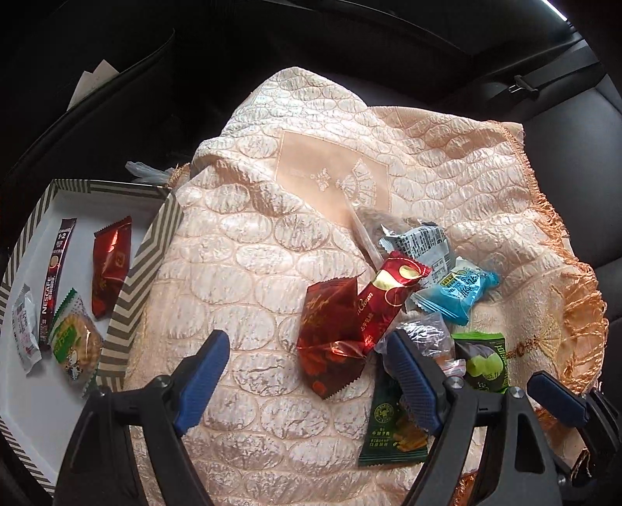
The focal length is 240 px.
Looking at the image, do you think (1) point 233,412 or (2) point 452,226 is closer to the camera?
(1) point 233,412

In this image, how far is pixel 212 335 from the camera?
10.3 centimetres

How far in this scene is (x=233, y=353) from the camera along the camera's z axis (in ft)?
0.455

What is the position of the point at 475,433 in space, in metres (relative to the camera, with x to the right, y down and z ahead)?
(0.131, 0.129, 0.116)

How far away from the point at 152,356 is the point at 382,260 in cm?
18.3

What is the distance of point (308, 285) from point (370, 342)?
0.197 feet

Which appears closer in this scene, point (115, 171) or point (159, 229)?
point (159, 229)

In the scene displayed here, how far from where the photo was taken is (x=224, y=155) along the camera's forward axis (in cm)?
19.8

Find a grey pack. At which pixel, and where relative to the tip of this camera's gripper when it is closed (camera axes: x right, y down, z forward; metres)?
(420, 241), offset (0.091, -0.055, 0.045)

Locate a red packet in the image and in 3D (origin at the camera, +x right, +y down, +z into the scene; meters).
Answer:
(111,265), at (-0.146, -0.002, 0.134)

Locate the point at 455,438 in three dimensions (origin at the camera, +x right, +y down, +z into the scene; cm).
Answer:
(4.1, 4.7, 4.4)

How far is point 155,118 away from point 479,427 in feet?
2.078

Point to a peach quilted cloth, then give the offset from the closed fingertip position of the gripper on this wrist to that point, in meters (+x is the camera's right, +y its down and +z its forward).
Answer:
(249,249), offset (-0.043, -0.048, 0.046)

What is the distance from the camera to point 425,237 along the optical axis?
17.7 centimetres

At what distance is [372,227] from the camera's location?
0.660ft

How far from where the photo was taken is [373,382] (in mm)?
144

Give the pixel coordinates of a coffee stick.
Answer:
(58, 269)

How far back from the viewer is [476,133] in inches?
8.49

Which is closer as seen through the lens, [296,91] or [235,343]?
[235,343]

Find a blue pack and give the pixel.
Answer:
(455, 288)

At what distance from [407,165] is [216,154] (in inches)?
9.16

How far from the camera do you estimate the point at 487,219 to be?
0.197 meters

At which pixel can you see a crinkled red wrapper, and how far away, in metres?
(338, 331), 0.123 metres
